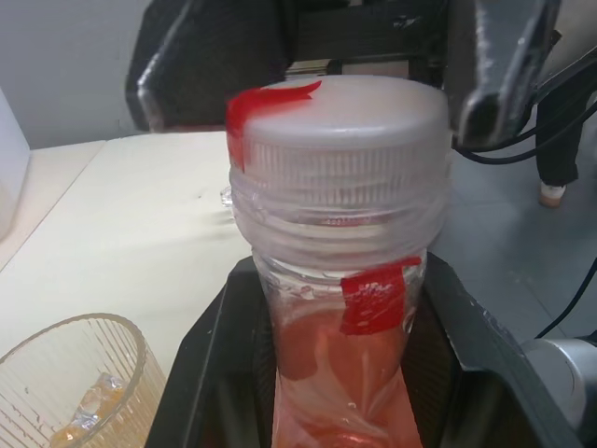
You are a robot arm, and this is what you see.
0.2 metres: is the point at (87, 186) farther than that from the camera?
[A] Yes
[B] No
Answer: [A] Yes
Tell me how far into the scene the point at (246, 330) sits, measured from the camera.
[A] 0.032 metres
[B] 0.060 metres
Answer: [B] 0.060 metres
Give me the range from the camera to the point at (74, 207).
[A] 0.231 metres
[B] 0.453 metres
Answer: [B] 0.453 metres
